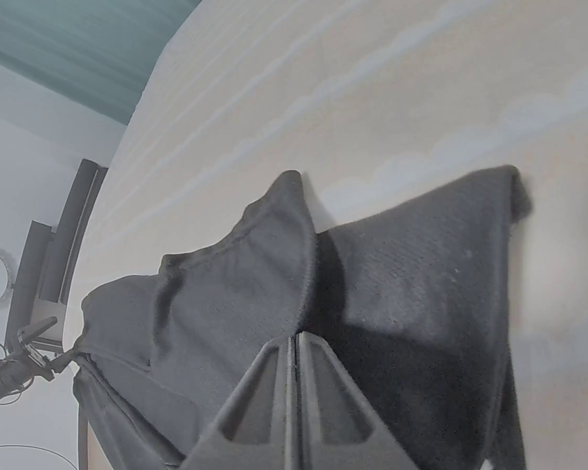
[request] Pixel column 528, row 268 and pixel column 111, row 259: how much farther off is the second one? Roughly is fine. Answer in a sentence.
[reply] With pixel column 528, row 268 set to zero depth, pixel column 111, row 259 sits at 367 millimetres.
[request] How far from the camera would you say pixel column 533, row 155 is? Roughly is fine. Answer in a sentence.
[reply] In this image, the depth of pixel column 533, row 155 is roughly 73 millimetres.
[request] In terms of distance to the camera, which is greater: pixel column 503, row 352 or pixel column 442, row 177? Answer in a sentence.
[reply] Of pixel column 503, row 352 and pixel column 442, row 177, the one sitting further away is pixel column 442, row 177.
